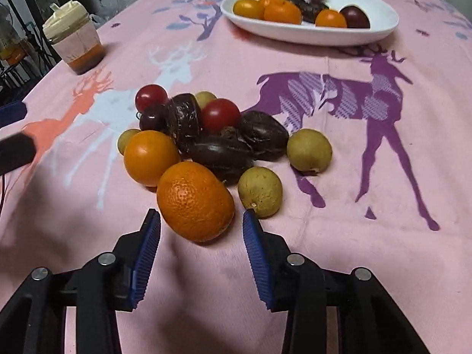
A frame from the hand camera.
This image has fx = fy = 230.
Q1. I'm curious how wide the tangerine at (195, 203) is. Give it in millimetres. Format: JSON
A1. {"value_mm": 42}

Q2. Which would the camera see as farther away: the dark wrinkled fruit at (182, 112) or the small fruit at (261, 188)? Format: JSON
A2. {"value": "dark wrinkled fruit"}

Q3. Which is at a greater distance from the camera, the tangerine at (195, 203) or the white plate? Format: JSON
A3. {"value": "white plate"}

